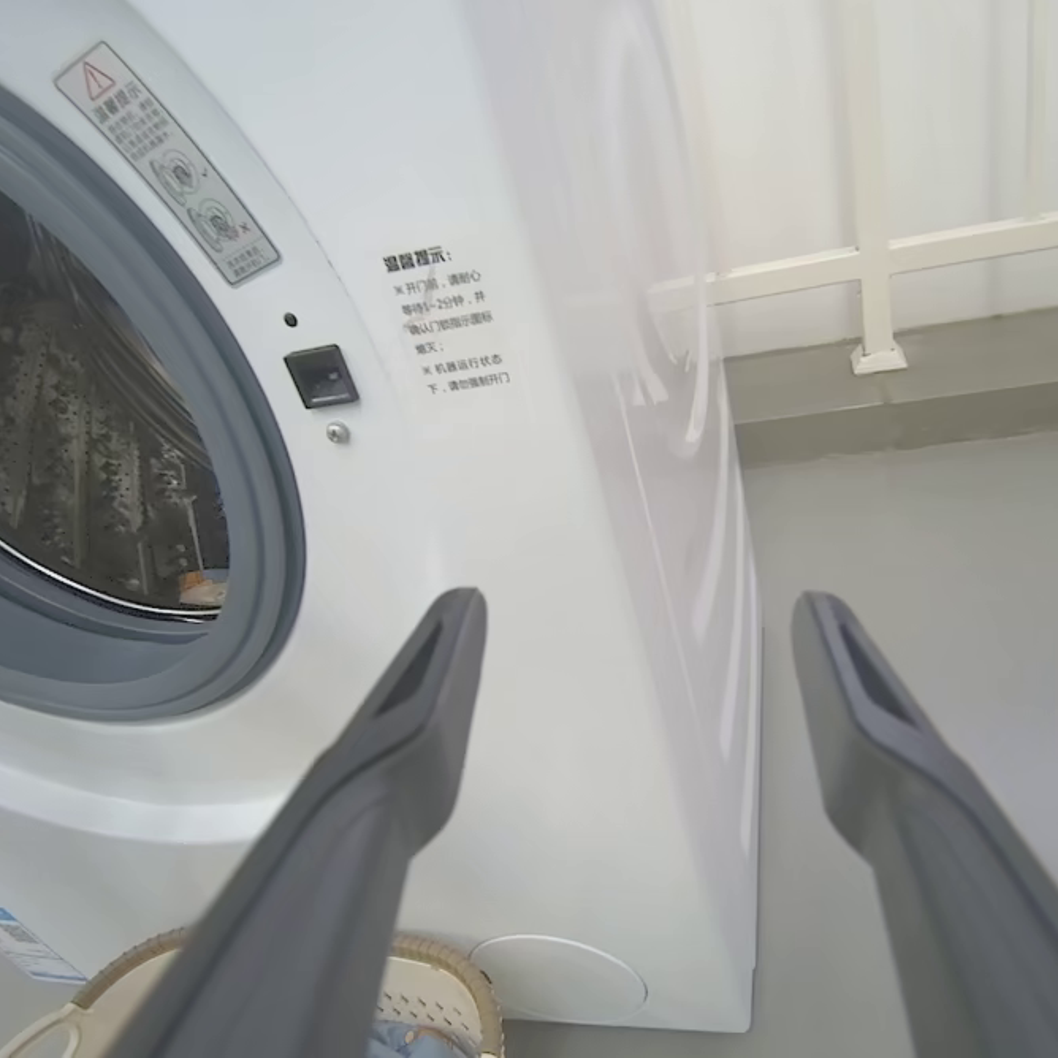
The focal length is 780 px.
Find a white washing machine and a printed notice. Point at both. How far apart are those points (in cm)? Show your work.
White washing machine: at (149, 228), depth ≈ 27.2 cm
Printed notice: at (452, 331), depth ≈ 24.8 cm
Gap in the image plane ≈ 12.1 cm
Depth gap = 27.2 − 24.8 = 2.4 cm
Straight-line distance = √(gap in the image plane² + depth gap²) = √(12.1² + 2.4²) = 12.3 cm
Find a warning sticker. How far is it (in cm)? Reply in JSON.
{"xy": [100, 86], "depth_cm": 24.2}
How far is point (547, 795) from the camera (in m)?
0.368
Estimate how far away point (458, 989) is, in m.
0.436
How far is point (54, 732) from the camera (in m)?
0.448
